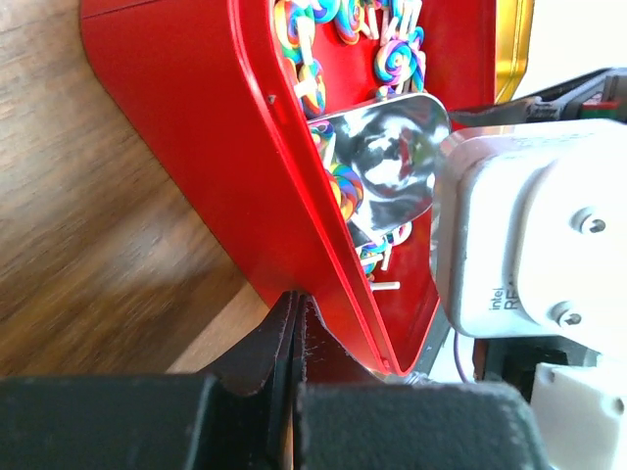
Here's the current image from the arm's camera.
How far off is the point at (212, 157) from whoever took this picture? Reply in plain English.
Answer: From the viewpoint of this photo, the point at (212, 157) is 4.1 inches away.
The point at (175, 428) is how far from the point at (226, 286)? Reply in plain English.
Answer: The Euclidean distance from the point at (226, 286) to the point at (175, 428) measures 4.9 inches.
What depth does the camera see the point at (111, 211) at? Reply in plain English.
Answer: The distance between the lens and the point at (111, 211) is 4.3 inches.
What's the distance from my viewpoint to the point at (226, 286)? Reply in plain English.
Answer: As far as I can tell, the point at (226, 286) is 6.0 inches from the camera.
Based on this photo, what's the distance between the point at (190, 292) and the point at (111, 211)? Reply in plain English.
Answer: Measured in 3D, the distance from the point at (190, 292) to the point at (111, 211) is 1.7 inches.
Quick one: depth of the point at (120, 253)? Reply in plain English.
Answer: In camera coordinates, the point at (120, 253) has a depth of 4.5 inches.
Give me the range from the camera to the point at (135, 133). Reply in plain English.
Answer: The point at (135, 133) lies at roughly 4.4 inches from the camera.
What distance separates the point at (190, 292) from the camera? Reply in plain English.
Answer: As far as I can tell, the point at (190, 292) is 5.4 inches from the camera.
